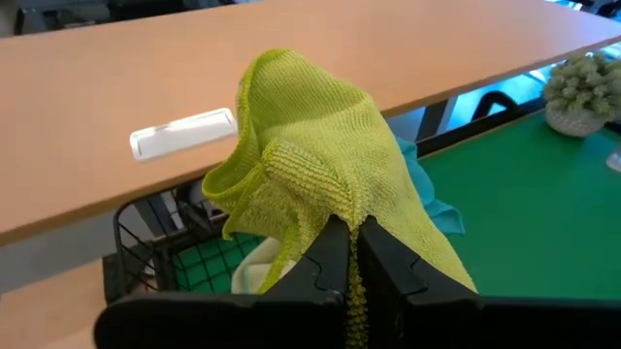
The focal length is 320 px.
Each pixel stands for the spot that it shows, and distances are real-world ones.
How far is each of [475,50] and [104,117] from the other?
902 mm

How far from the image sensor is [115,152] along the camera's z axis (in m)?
0.54

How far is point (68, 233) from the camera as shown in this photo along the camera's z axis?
0.45m

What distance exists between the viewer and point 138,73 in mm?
724

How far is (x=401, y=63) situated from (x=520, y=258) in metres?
0.53

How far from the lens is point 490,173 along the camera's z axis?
545mm

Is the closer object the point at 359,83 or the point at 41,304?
the point at 41,304

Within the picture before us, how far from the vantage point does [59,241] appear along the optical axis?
1.448 ft

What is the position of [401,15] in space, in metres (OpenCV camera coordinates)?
(0.283, -0.521, 1.005)

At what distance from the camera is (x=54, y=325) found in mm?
369

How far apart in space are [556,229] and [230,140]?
1.775ft

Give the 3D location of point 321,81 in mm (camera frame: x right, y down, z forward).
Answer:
(4, -41, 135)

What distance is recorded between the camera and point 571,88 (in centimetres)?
55.5

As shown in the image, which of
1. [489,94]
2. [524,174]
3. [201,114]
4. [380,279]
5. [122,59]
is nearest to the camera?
[380,279]

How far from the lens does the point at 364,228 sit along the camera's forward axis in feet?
0.30

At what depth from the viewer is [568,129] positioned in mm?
599

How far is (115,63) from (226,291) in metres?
0.67

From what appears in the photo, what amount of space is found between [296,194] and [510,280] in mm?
416

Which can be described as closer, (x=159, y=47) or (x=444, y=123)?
(x=444, y=123)

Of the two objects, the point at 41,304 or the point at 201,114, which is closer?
the point at 41,304

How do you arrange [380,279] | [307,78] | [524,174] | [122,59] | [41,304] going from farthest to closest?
[122,59], [524,174], [41,304], [307,78], [380,279]

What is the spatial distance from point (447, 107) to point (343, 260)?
2.446ft

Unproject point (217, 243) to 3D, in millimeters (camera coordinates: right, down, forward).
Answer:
(-134, 92, 439)
